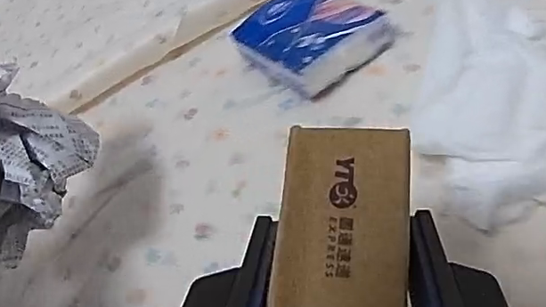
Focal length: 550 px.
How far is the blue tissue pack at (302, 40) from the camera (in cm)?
26.6
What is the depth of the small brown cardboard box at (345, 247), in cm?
10.5
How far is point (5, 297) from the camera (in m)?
0.224
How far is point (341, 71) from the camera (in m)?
0.251
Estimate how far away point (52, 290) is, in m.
0.220
